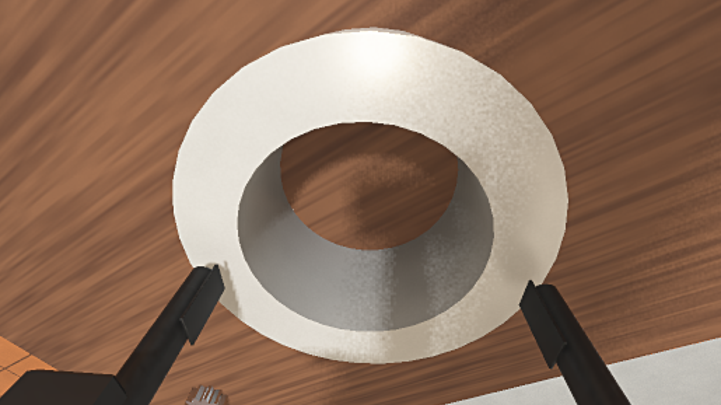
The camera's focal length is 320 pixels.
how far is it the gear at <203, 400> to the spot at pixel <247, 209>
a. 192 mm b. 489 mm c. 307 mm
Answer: a.
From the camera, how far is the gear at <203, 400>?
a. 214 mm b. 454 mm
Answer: a.
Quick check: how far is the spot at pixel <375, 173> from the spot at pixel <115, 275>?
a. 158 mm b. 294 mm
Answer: a.
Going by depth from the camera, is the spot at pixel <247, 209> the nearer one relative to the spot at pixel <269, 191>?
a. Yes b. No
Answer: a.
